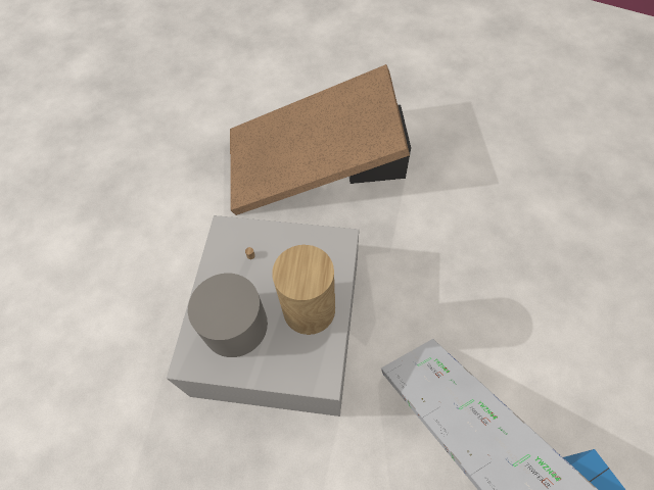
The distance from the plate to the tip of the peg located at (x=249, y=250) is 0.8 centimeters.
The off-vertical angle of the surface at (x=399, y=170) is 0 deg.
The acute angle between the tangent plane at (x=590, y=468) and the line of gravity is 90 deg.
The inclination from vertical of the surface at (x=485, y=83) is 90 deg.
